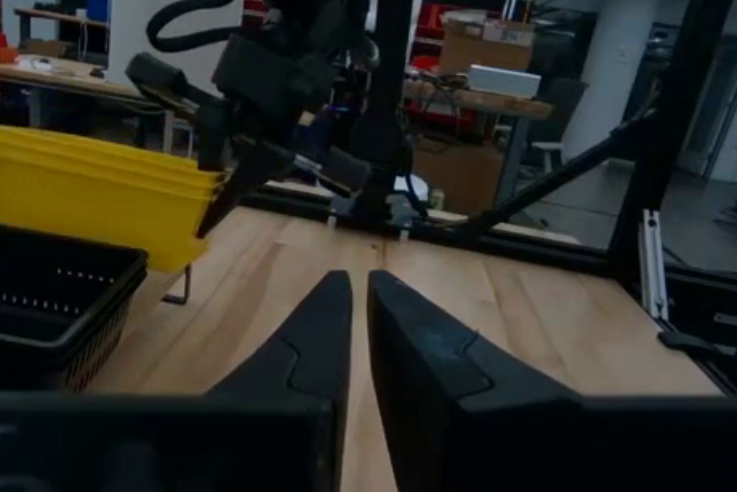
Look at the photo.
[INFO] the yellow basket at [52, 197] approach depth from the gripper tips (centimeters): 23.5
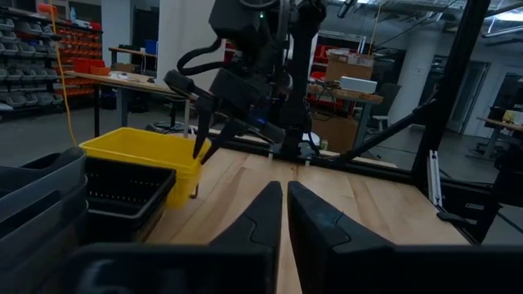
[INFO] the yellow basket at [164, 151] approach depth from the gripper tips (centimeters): 35.3
